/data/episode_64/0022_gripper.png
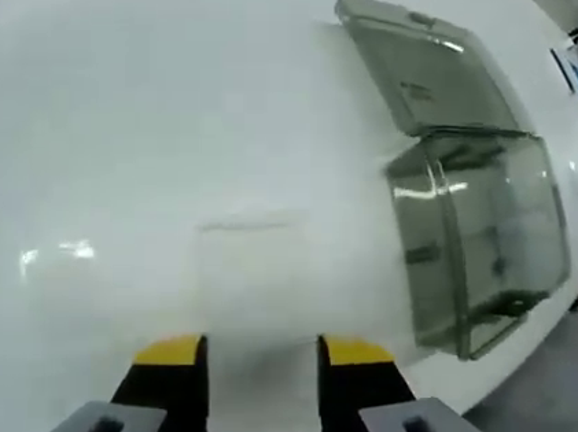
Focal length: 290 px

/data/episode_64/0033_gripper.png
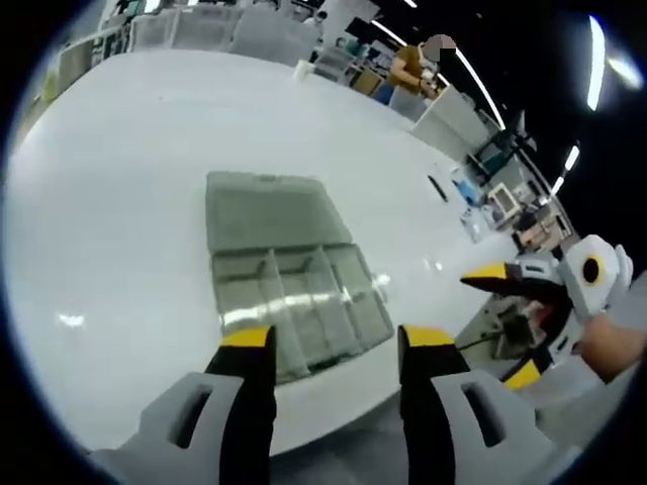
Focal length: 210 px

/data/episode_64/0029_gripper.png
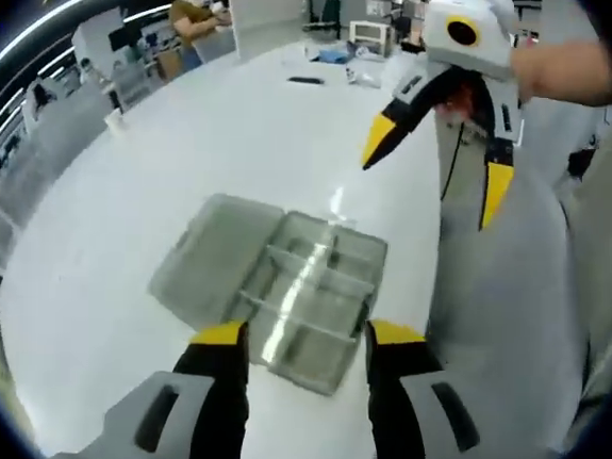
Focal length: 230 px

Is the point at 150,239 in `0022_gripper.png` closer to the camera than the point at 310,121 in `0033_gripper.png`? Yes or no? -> yes
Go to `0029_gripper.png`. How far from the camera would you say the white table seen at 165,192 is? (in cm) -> 34.9
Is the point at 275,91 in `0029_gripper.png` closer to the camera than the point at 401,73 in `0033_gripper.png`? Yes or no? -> yes
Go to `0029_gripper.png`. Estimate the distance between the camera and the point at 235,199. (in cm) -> 29.3
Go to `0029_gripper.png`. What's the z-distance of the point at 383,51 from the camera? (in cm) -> 84.5
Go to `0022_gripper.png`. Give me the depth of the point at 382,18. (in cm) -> 17.5
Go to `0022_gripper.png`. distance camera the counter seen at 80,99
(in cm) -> 13.0
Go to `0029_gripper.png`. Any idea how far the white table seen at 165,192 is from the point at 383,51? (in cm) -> 117.8
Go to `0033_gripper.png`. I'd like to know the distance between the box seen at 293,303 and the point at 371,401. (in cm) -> 15.2
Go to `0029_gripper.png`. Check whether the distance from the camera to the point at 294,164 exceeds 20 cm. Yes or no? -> yes
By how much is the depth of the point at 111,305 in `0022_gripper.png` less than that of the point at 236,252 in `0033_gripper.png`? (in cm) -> 6.4
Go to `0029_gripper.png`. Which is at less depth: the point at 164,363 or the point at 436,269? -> point at 164,363
